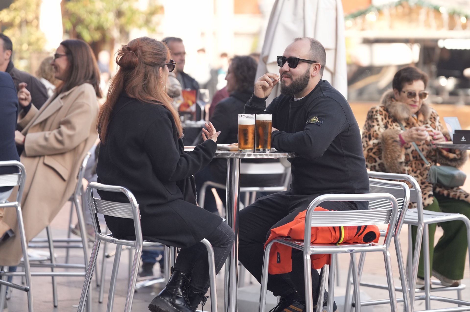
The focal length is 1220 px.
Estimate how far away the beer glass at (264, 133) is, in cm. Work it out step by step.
Edges: (263, 113), (263, 152)
Physical size: about 18.2 cm
Size in the image = 152 - 113 = 39 px
Distance = focal length * physical size / size in the image = 1220 * 18.2 / 39 = 569.3 cm
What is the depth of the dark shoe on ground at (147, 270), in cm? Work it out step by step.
Edges: (138, 273), (153, 273)
Physical size: about 11.4 cm
Size in the image = 153 - 138 = 15 px
Distance = focal length * physical size / size in the image = 1220 * 11.4 / 15 = 927.2 cm
